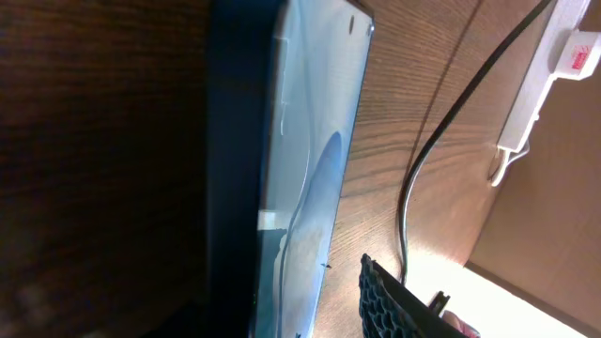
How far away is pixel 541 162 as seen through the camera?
75.0cm

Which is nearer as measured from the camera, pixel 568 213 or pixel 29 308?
pixel 29 308

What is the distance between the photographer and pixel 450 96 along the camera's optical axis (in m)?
0.18

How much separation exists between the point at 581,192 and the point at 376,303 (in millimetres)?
892

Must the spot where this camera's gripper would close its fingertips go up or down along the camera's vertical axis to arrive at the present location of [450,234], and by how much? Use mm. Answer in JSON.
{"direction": "down", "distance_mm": 50}

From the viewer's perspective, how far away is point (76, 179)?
5.2 cm

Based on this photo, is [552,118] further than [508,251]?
No

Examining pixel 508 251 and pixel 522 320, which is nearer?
pixel 522 320

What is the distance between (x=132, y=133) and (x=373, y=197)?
118 mm

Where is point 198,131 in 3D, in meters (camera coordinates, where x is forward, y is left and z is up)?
(0.065, 0.022, 0.008)

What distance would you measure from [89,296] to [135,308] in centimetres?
1.2

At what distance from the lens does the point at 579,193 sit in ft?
2.32

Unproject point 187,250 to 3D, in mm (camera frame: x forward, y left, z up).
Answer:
(75, 28, -20)

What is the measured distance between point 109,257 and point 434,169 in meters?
0.20

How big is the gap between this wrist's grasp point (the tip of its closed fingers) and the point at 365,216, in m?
0.07

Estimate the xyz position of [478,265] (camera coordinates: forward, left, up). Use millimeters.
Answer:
(865, -506, -274)

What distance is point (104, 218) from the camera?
5.8cm

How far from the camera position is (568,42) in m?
0.35

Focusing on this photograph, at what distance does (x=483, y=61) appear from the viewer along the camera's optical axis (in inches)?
7.96

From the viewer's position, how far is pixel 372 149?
0.13 m

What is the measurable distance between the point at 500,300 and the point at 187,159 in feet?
3.12

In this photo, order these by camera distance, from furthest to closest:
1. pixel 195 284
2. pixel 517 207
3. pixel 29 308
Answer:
1. pixel 517 207
2. pixel 195 284
3. pixel 29 308

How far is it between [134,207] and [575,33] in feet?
1.56

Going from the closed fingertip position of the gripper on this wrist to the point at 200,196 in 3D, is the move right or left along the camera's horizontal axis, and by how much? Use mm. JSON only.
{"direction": "left", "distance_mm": 23}

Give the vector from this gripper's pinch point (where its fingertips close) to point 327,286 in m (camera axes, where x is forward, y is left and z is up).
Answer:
(0.056, -0.014, -0.024)

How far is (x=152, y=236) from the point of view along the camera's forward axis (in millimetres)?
67

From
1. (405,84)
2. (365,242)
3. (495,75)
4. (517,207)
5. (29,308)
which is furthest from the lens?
(517,207)
